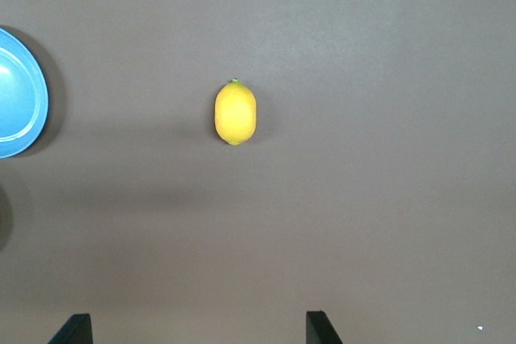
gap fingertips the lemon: 375 mm
